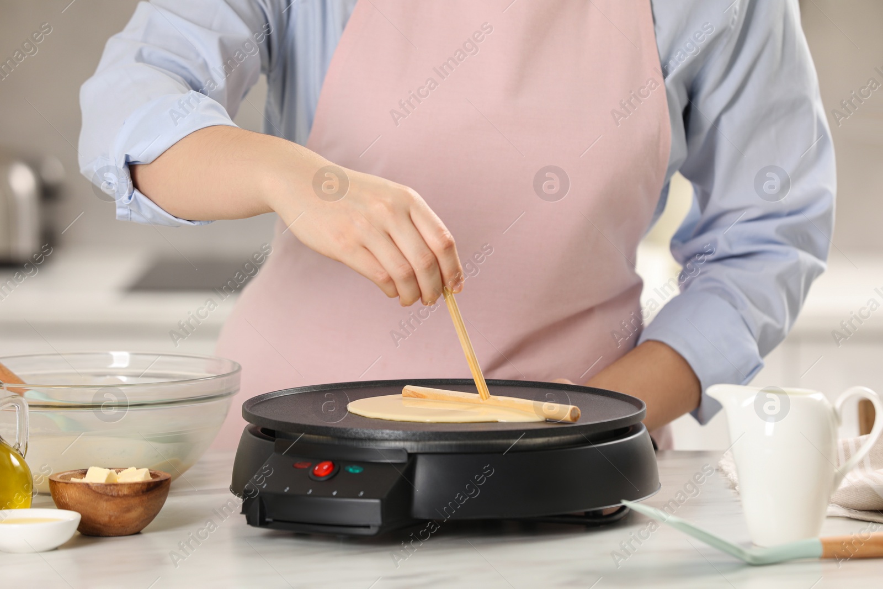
- Verify: width of the shirt cuff at (x=152, y=145) > 87 millimeters?
a: No b: Yes
- b
- Depth-wise, the shirt cuff at (x=152, y=145) or the black nonstick cooking plate: which comes first?
a: the black nonstick cooking plate b: the shirt cuff
- a
- Which is larger in absolute terms, the black nonstick cooking plate or the wooden bowl at (x=110, y=502)?
a: the black nonstick cooking plate b: the wooden bowl
- a
- Determine the length of the electric crepe maker.
a: 479 millimeters b: 294 millimeters
- b
